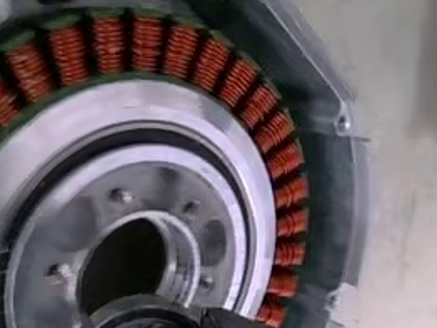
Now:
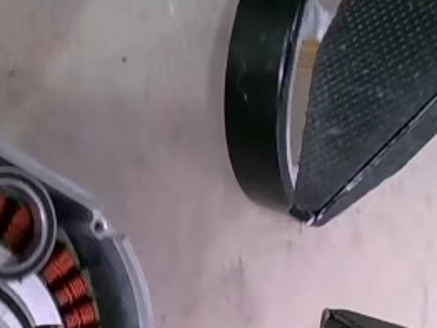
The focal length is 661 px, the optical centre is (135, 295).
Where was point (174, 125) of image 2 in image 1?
[388, 34]
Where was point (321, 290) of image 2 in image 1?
out of view
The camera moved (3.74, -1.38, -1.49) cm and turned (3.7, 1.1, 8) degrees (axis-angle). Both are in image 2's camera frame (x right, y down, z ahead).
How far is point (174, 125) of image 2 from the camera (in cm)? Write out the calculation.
In image 1: (388, 34)
Lens distortion: small
Corrected for the turn = (388, 34) rotated by (-3.7, -1.1, -8) degrees = (333, 53)
Parallax in x = 333 − 174 = 159 px
Pixels from centre = 333 − 135 = 198 px
Depth = (focal length × move right − pixels from centre × move ahead) ÷ parallax = (661 × 3.74 − 198 × (-1.49)) ÷ 159 = (2472.14 − (-295.02)) ÷ 159 = 2767.16 ÷ 159 = 17.4 cm
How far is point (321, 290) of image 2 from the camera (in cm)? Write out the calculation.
In image 1: out of view, so can't triangulate
Estimated depth ≈ 21.8 cm
